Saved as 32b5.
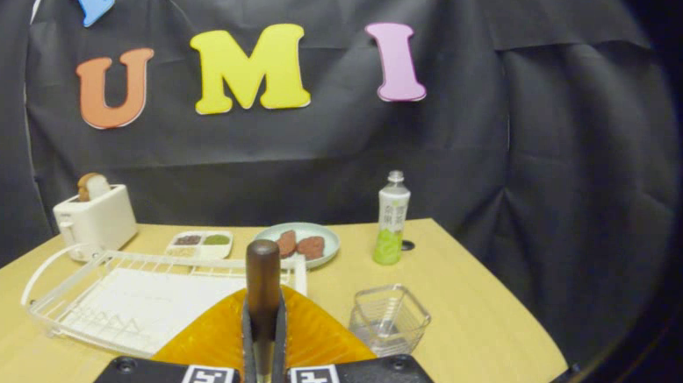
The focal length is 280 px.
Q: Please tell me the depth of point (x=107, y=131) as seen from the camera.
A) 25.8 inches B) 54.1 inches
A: A) 25.8 inches
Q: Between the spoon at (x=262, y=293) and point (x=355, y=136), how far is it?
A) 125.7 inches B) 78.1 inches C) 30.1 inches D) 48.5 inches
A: C) 30.1 inches
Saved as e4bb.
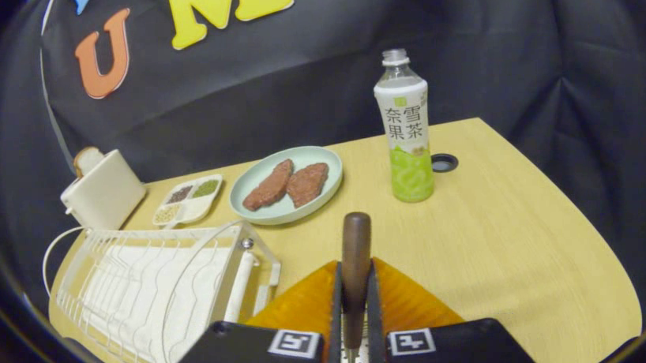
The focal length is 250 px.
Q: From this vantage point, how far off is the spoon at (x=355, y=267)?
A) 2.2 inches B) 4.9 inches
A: B) 4.9 inches
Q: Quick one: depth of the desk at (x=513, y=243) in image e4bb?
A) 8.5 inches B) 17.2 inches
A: A) 8.5 inches
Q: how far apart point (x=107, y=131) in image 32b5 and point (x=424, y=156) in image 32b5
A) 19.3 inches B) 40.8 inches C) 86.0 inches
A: B) 40.8 inches
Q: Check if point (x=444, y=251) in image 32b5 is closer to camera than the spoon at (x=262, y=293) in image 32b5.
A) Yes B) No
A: B) No
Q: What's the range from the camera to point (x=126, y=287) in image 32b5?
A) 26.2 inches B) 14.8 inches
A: B) 14.8 inches
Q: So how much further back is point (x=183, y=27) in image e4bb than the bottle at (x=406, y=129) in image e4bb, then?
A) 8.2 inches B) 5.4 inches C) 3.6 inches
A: A) 8.2 inches
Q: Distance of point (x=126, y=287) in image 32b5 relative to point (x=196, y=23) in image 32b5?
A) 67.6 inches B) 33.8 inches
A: B) 33.8 inches
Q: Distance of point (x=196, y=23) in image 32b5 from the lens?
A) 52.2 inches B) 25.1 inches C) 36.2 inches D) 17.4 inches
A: B) 25.1 inches
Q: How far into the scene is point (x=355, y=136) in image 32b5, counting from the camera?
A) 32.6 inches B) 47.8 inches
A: A) 32.6 inches
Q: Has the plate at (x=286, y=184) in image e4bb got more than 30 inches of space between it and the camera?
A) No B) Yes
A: A) No
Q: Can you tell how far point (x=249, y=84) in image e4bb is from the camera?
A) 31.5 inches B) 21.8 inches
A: B) 21.8 inches
